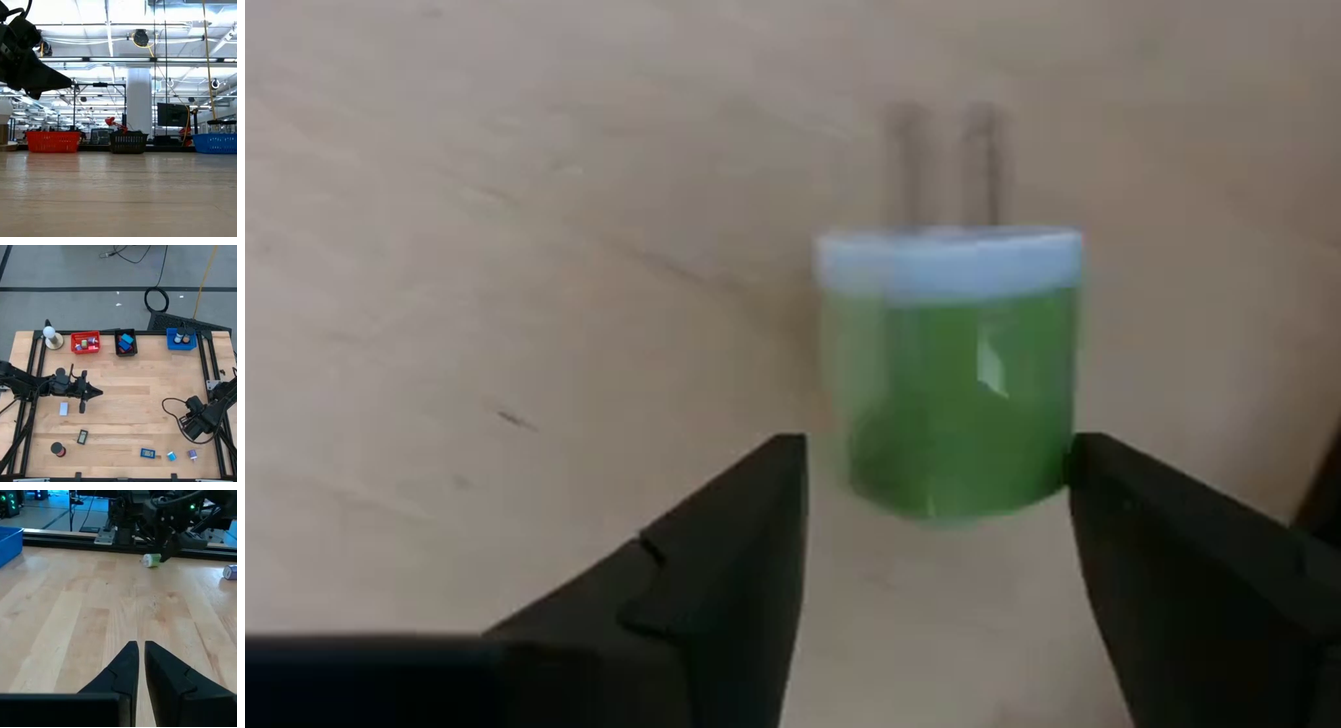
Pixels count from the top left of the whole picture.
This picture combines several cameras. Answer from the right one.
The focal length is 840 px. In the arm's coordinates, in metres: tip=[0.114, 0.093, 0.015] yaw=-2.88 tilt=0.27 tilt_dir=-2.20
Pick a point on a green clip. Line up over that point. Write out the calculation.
Green clip: pixel (950, 381)
Where the gripper would land: (936, 466)
Gap right in the image ≈ 0.000 m
Gap up in the image ≈ 0.012 m
Image right, in the arm's axes = (cos(yaw), sin(yaw)) = (cos(-2.88), sin(-2.88)) = (-0.966, -0.259)
Image up, in the arm's axes = (-sin(yaw), cos(yaw)) = (0.259, -0.966)
Move = gap right × image right + gap up × image up = 0.000 × (-0.966, -0.259) + 0.012 × (0.259, -0.966) = (0.003, -0.012) m
Goal = tip + move = (0.114, 0.093) + (0.003, -0.012) = (0.117, 0.081) m
Length of the move = √(0.003² + (-0.012)²) = 0.012 m
Lined up before the move (within 0.02 m)? 0.012 < 0.02, so yes
